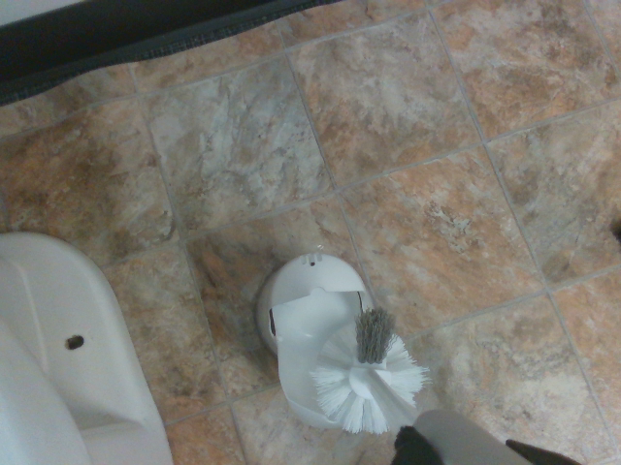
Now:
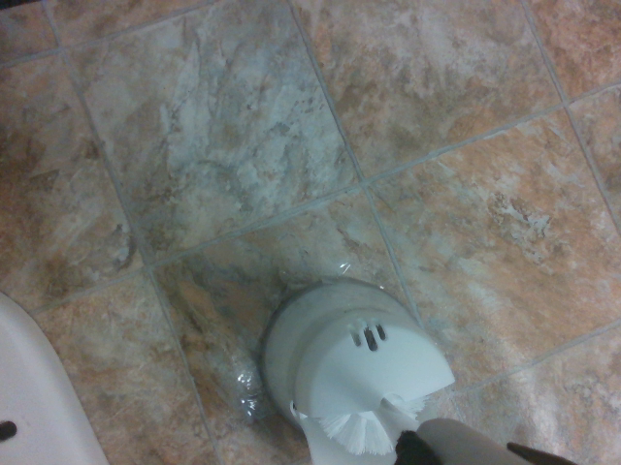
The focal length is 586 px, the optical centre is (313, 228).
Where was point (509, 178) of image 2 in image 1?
[441, 192]
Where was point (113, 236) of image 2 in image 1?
[161, 218]
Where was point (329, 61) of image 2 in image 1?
[316, 108]
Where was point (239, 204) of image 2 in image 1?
[248, 201]
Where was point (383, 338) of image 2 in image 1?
[319, 258]
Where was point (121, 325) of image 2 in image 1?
[161, 279]
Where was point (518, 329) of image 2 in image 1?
[443, 298]
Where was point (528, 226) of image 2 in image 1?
[453, 226]
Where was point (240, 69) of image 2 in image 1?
[255, 111]
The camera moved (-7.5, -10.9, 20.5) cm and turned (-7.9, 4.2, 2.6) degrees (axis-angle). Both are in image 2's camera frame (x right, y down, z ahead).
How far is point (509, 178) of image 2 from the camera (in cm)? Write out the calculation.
In image 1: (441, 192)
Lens distortion: small
Corrected for the turn = (441, 192) rotated by (7.9, -4.2, -2.6) degrees = (395, 106)
Disparity in x = 395 − 509 = -114 px
Pixels from centre = 395 − 313 = 82 px
Depth = (focal length × move right − pixels from centre × move ahead) ÷ disparity = (586 × (-7.5) − 82 × 20.5) ÷ (-114) = (-4395 − 1681) ÷ (-114) = -6076 ÷ (-114) = 53.3 cm
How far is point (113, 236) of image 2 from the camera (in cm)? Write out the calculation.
In image 1: (161, 218)
Lens distortion: small
Corrected for the turn = (161, 218) rotated by (7.9, -4.2, -2.6) degrees = (110, 144)
Disparity in y = 144 − 236 = -92 px
Pixels from centre = 144 − 228 = -84 px
Depth = (focal length × move down − pixels from centre × move ahead) ÷ disparity = (586 × (-10.9) − (-84) × 20.5) ÷ (-92) = (-6387.4 − (-1722)) ÷ (-92) = -4665.4 ÷ (-92) = 50.7 cm
